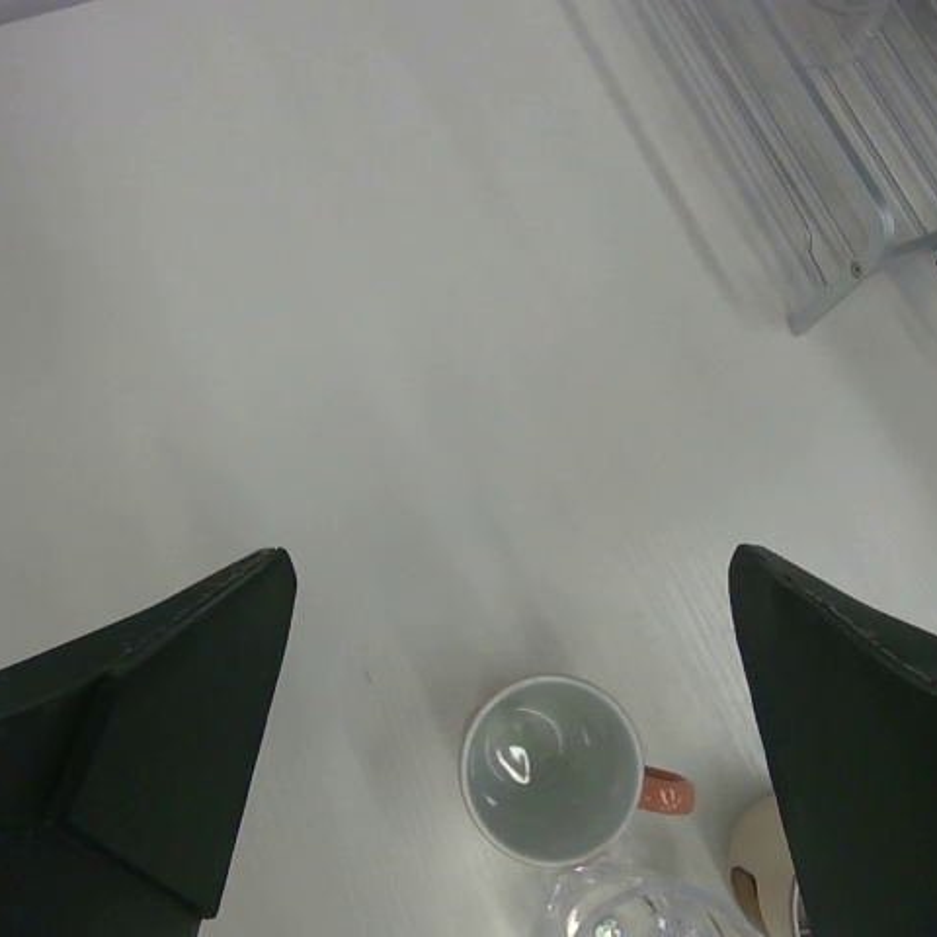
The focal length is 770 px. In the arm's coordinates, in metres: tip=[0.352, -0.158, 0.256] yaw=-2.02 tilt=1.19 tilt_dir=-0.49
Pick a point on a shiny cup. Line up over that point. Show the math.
Shiny cup: pixel (557, 779)
Spot straight below the gripper: (469, 657)
Offset right in the image ≈ 0.041 m
Offset up in the image ≈ -0.055 m
Image right, in the arm's axes = (cos(yaw), sin(yaw)) = (cos(-2.02), sin(-2.02)) = (-0.434, -0.901)
Image up, in the arm's axes = (-sin(yaw), cos(yaw)) = (0.901, -0.434)
Move = offset right × image right + offset up × image up = 0.041 × (-0.434, -0.901) + (-0.055) × (0.901, -0.434) = (-0.067, -0.013) m
New position = tip + move = (0.352, -0.158) + (-0.067, -0.013) = (0.285, -0.171) m
Distance to move = √((-0.067)² + (-0.013)²) = 0.068 m
Already lined up (within 0.02 m)? 0.068 ≥ 0.02, so no
